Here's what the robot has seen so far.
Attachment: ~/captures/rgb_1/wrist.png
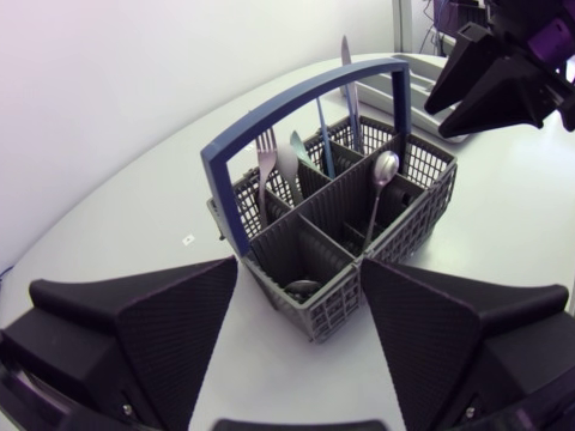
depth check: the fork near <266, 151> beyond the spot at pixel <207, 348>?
yes

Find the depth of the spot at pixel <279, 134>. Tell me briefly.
About 54.5cm.

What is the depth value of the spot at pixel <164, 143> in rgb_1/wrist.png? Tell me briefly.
Roughly 63.4cm from the viewpoint.

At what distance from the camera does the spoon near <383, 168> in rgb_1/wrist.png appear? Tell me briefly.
Estimated at 25.6cm.

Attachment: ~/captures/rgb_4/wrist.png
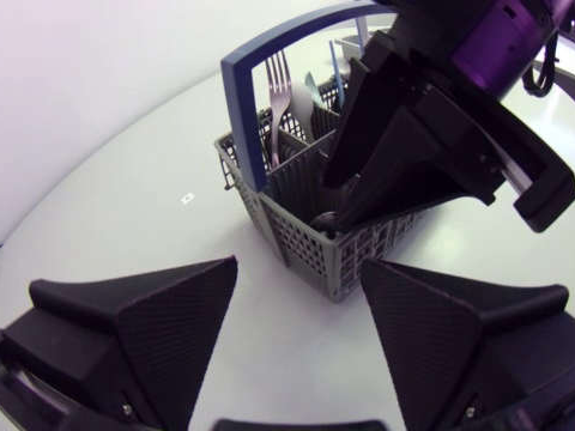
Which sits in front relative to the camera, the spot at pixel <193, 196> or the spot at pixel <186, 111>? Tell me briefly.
The spot at pixel <193, 196> is closer to the camera.

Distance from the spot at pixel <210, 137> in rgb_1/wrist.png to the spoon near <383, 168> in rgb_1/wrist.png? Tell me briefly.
Around 46.2cm, point to point.

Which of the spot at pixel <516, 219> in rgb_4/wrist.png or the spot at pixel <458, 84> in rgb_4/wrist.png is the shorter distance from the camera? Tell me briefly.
The closer one is the spot at pixel <458, 84> in rgb_4/wrist.png.

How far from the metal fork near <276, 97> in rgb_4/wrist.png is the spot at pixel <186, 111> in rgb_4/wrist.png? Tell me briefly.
That's roughly 38.2cm.

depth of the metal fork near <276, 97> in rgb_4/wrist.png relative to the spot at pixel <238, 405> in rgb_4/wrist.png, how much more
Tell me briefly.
Depth difference is 4.4cm.

